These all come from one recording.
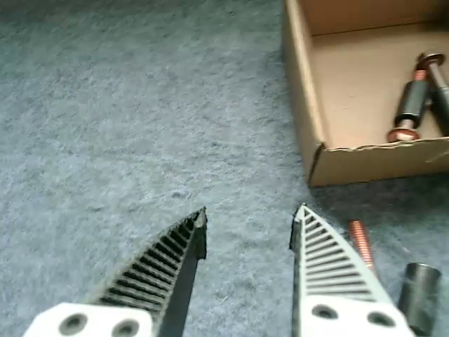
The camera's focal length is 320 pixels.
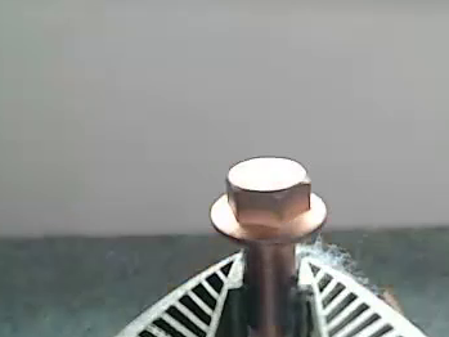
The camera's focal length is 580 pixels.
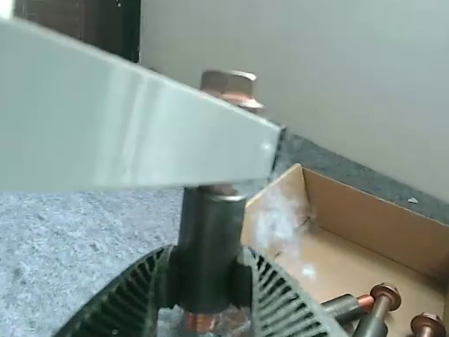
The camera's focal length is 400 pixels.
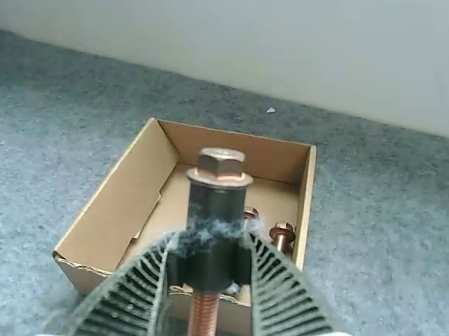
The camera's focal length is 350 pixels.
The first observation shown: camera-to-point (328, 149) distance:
175 millimetres
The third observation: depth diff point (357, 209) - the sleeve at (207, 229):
221 millimetres
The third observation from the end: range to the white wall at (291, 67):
468 millimetres
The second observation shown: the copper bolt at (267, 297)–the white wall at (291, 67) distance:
370 millimetres
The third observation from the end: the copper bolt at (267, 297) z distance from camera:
117 millimetres
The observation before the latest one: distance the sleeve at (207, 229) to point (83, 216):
254 millimetres
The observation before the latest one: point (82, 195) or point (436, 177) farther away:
point (436, 177)
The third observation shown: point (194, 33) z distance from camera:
622 millimetres
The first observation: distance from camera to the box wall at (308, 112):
190 millimetres
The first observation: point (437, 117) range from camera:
230 millimetres
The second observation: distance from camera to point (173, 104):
478 millimetres
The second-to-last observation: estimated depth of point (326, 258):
318 millimetres
